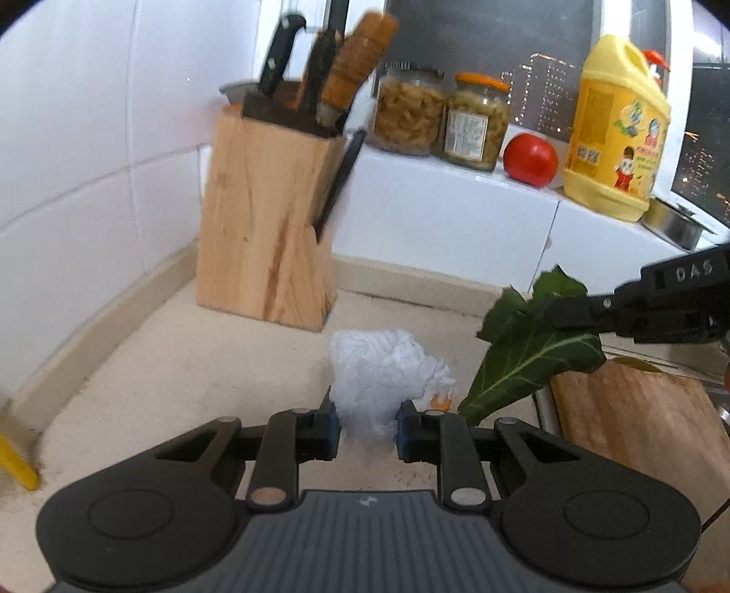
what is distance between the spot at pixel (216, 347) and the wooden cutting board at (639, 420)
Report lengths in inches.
Roughly 17.5 inches.

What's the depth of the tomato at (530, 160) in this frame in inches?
Roughly 12.9 inches.

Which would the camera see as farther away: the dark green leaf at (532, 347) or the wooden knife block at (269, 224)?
The wooden knife block.

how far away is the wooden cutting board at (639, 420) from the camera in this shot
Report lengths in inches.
Roughly 10.1 inches.

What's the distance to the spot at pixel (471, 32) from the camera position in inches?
Roughly 13.2 inches.

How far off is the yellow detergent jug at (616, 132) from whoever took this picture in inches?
Roughly 10.2 inches.

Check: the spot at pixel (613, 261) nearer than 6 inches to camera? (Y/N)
N.

